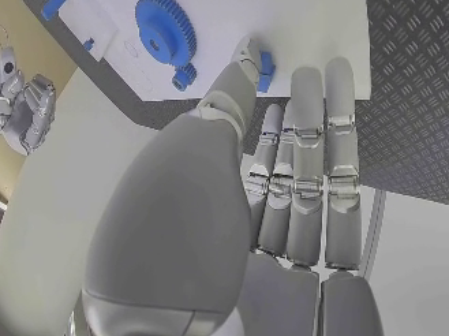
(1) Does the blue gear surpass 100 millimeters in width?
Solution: no
